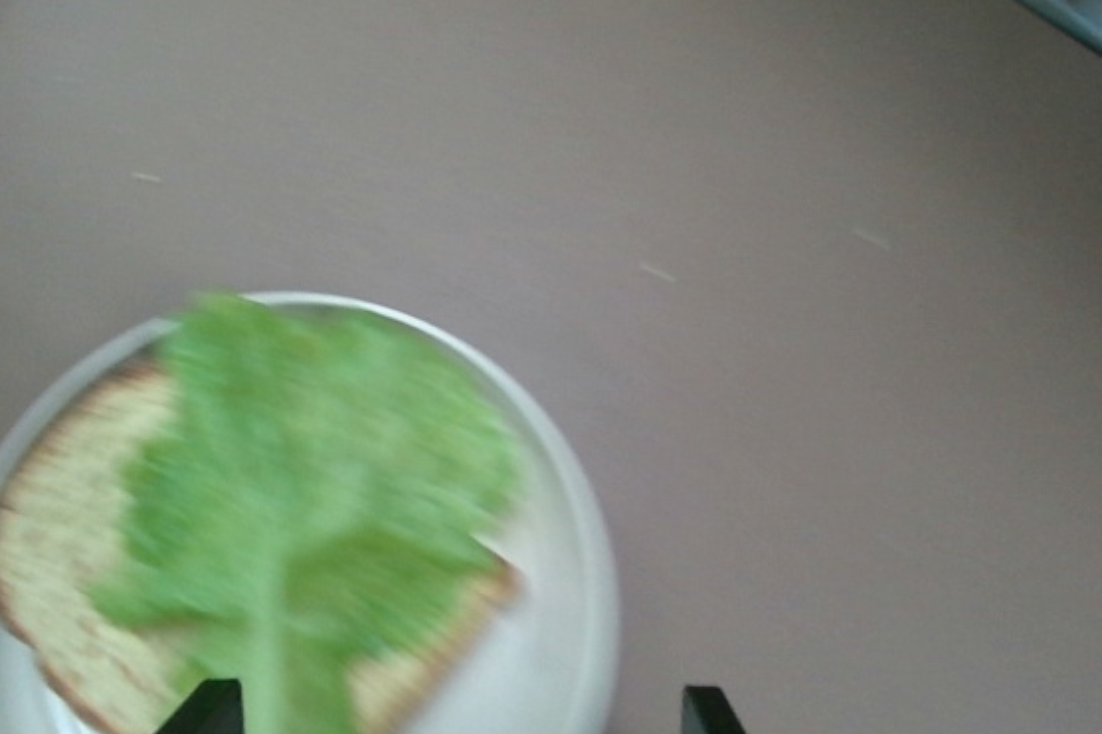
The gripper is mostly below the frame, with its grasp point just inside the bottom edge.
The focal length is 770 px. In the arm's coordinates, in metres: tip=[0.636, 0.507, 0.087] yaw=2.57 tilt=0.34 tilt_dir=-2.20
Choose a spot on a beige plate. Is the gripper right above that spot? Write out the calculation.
Beige plate: at (535, 719)
Where the gripper would land: (479, 667)
Offset right in the image ≈ 0.017 m
Offset up in the image ≈ -0.015 m
Image right, in the arm's axes = (cos(yaw), sin(yaw)) = (cos(2.57), sin(2.57)) = (-0.841, 0.541)
Image up, in the arm's axes = (-sin(yaw), cos(yaw)) = (-0.541, -0.841)
Move = offset right · image right + offset up · image up = 0.017 · (-0.841, 0.541) + (-0.015) · (-0.541, -0.841) = (-0.006, 0.022) m
Goal = tip + move = (0.636, 0.507) + (-0.006, 0.022) = (0.630, 0.529) m
Distance to move = √((-0.006)² + 0.022²) = 0.023 m
Lined up (within 0.02 m)? 0.023 ≥ 0.02, so no
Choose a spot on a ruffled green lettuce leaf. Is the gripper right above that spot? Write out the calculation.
Ruffled green lettuce leaf: at (327, 483)
Where the gripper would land: (479, 667)
Offset right in the image ≈ -0.042 m
Offset up in the image ≈ 0.055 m
Image right, in the arm's axes = (cos(yaw), sin(yaw)) = (cos(2.57), sin(2.57)) = (-0.841, 0.541)
Image up, in the arm's axes = (-sin(yaw), cos(yaw)) = (-0.541, -0.841)
Move = offset right · image right + offset up · image up = -0.042 · (-0.841, 0.541) + 0.055 · (-0.541, -0.841) = (0.006, -0.069) m
Goal = tip + move = (0.636, 0.507) + (0.006, -0.069) = (0.642, 0.438) m
Distance to move = √(0.006² + (-0.069)²) = 0.069 m
Lined up (within 0.02 m)? 0.069 ≥ 0.02, so no
